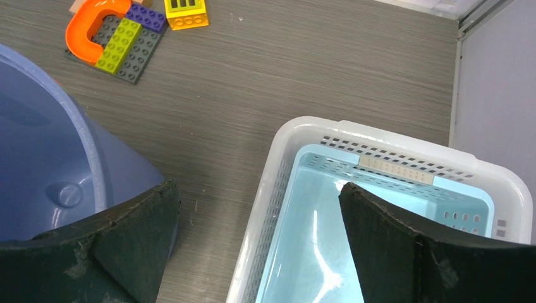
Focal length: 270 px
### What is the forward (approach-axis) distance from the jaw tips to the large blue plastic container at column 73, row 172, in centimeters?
I'd say 15.5cm.

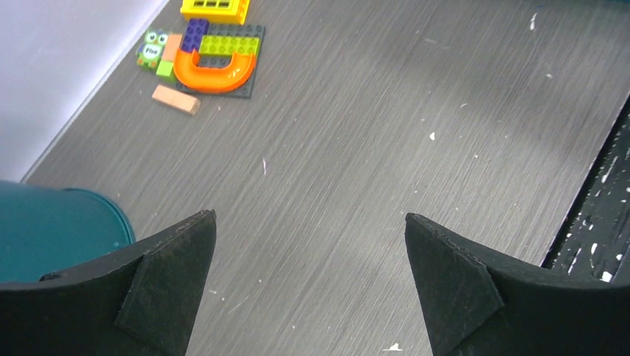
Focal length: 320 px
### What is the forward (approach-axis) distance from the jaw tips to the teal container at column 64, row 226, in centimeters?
I'd say 11.3cm.

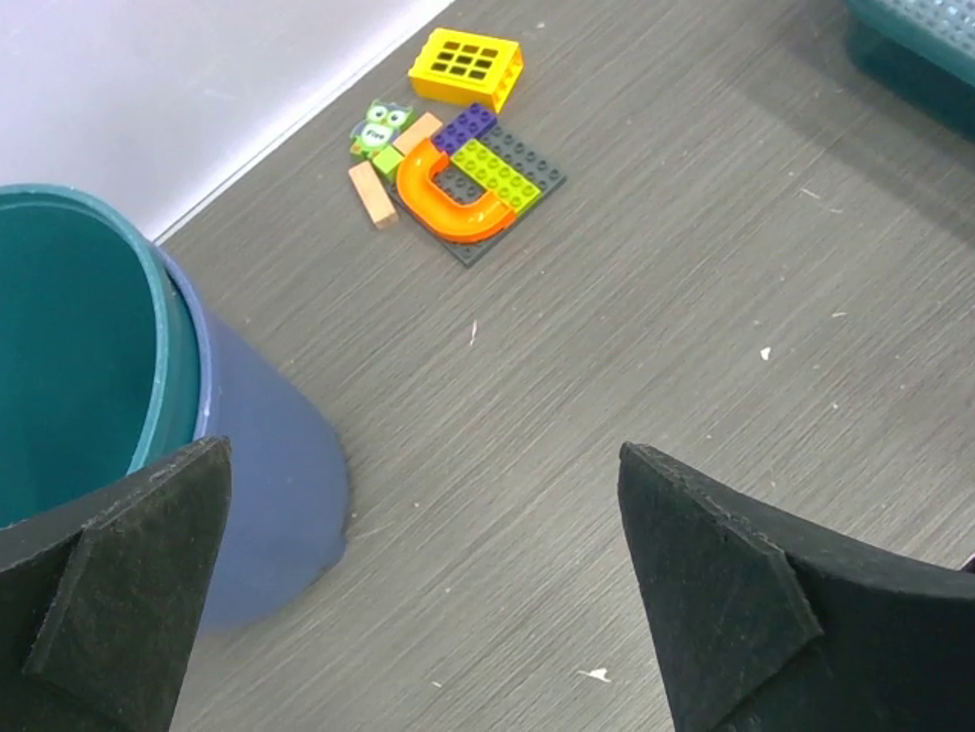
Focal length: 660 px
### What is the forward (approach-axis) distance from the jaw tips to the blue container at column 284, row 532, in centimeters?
I'd say 11.4cm.

